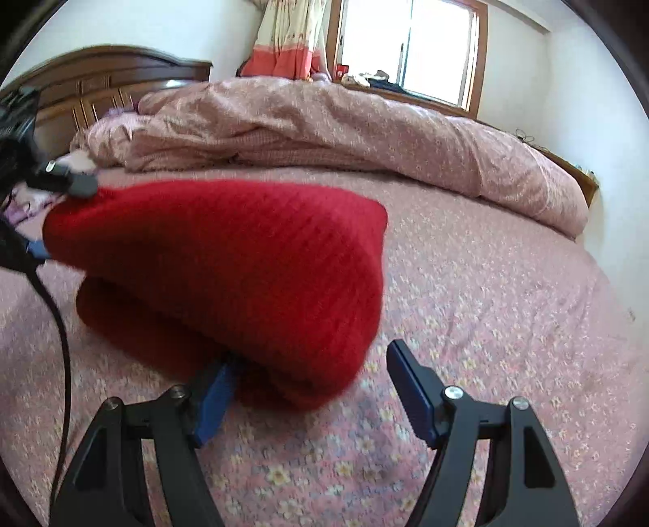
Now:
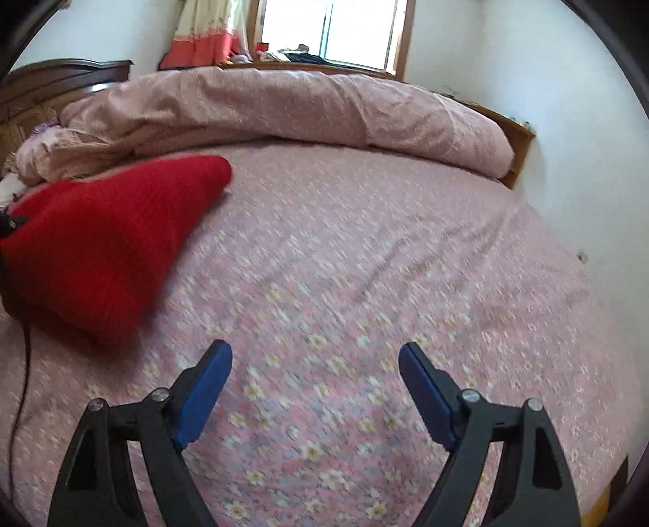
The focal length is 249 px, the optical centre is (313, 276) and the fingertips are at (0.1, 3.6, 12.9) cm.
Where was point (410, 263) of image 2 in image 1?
[544, 333]
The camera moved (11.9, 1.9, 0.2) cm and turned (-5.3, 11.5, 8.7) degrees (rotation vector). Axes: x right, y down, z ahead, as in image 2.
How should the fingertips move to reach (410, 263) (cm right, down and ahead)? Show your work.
Match in image 1: (544, 333)
Lens distortion: too large to triangulate
Depth ≈ 21.5 cm
Right of the camera ≈ 8.9 cm
Down from the camera ≈ -1.2 cm
From the fingertips = (right, down, depth) - fingertips = (8.9, -1.2, 21.5) - (0.1, 3.6, 12.9) = (8.8, -4.8, 8.6) cm
Would the fingertips close on that exact spot? no
